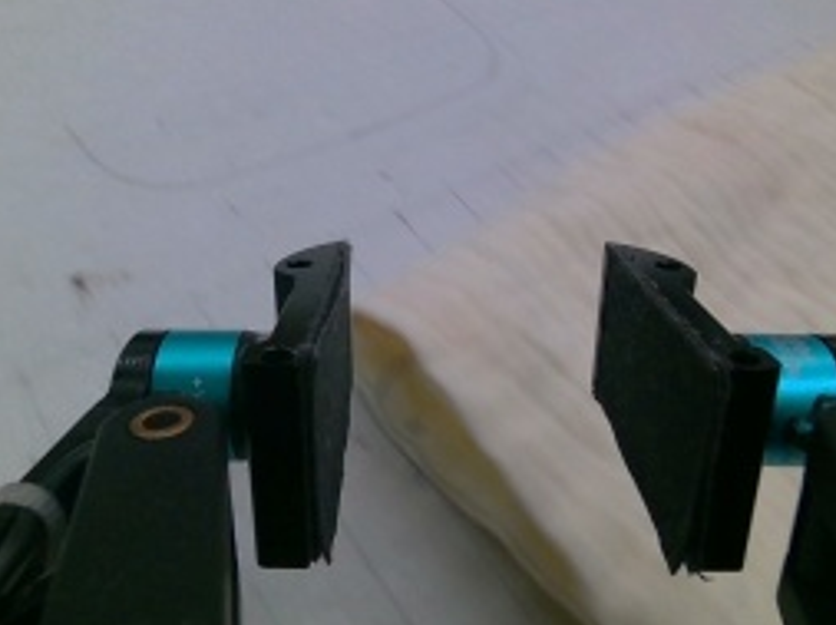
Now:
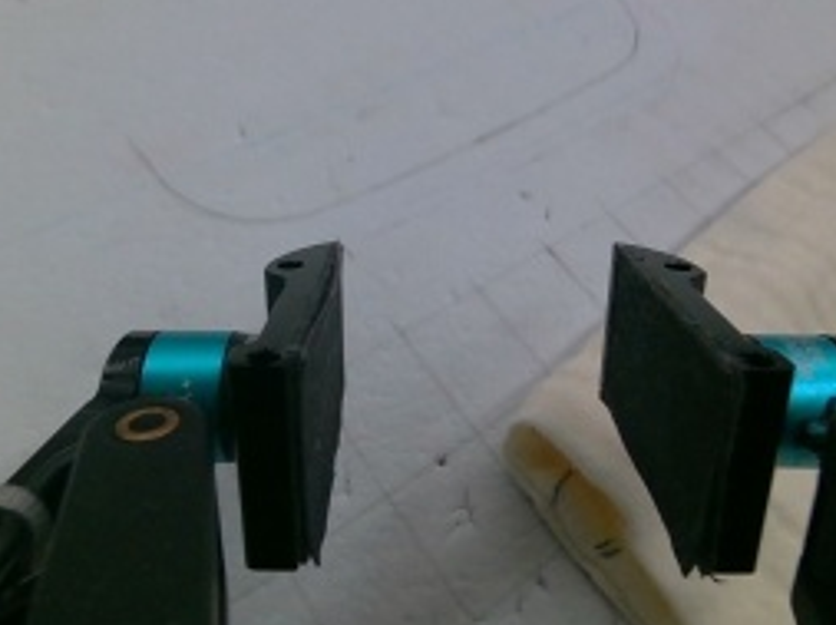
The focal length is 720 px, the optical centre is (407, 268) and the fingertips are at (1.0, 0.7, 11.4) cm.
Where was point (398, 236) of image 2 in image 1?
[277, 200]
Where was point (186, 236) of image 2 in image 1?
[106, 196]
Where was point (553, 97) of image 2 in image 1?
[417, 105]
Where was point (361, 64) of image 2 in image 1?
[263, 75]
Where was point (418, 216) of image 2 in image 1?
[295, 187]
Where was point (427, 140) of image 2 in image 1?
[310, 133]
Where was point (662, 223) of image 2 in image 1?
[495, 200]
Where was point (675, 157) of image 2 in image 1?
[512, 152]
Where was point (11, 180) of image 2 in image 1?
out of view
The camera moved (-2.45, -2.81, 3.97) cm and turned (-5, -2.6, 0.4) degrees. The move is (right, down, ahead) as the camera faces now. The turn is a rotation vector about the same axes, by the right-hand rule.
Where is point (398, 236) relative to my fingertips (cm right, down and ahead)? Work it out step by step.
Match in image 1: (277, 200)
Lens distortion: small
Without the rotation = (277, 200) rotated by (5, 2.6, -0.4) degrees = (308, 137)
Disparity in y = 137 − 236 = -99 px
Pixels from centre = 137 − 268 = -131 px
Depth = (focal length × move down − pixels from centre × move ahead) ÷ disparity = (720 × (-2.81) − (-131) × 3.97) ÷ (-99) = (-2023.2 − (-520.07)) ÷ (-99) = -1503.13 ÷ (-99) = 15.2 cm
Right of the camera = (x − centre x) × depth ÷ focal length = (398 − 407) × 15.2 ÷ 720 = -0.2 cm
Down from the camera = (y − centre y) × depth ÷ focal length = (236 − 268) × 15.2 ÷ 720 = -0.7 cm
Offset = (right, down, depth) − fingertips = (-0.2, -0.7, 15.2) − (1.0, 0.7, 11.4) = (-1.2, -1.4, 3.8) cm
Between the fingers? no
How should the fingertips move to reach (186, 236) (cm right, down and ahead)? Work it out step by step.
Match in image 1: (106, 196)
Lens distortion: small
Without the rotation = (106, 196) rotated by (5, 2.6, -0.4) degrees = (140, 136)
Disparity in y = 136 − 236 = -100 px
Pixels from centre = 136 − 268 = -132 px
Depth = (focal length × move down − pixels from centre × move ahead) ÷ disparity = (720 × (-2.81) − (-132) × 3.97) ÷ (-100) = (-2023.2 − (-524.04)) ÷ (-100) = -1499.16 ÷ (-100) = 15.0 cm
Right of the camera = (x − centre x) × depth ÷ focal length = (186 − 407) × 15.0 ÷ 720 = -4.6 cm
Down from the camera = (y − centre y) × depth ÷ focal length = (236 − 268) × 15.0 ÷ 720 = -0.7 cm
Offset = (right, down, depth) − fingertips = (-4.6, -0.7, 15.0) − (1.0, 0.7, 11.4) = (-5.6, -1.4, 3.6) cm
Between the fingers? no
